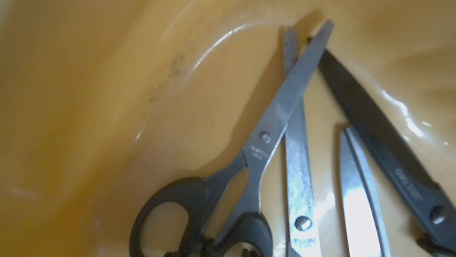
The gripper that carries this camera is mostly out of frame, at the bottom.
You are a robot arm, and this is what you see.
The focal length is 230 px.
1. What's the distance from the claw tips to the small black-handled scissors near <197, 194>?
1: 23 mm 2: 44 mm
1
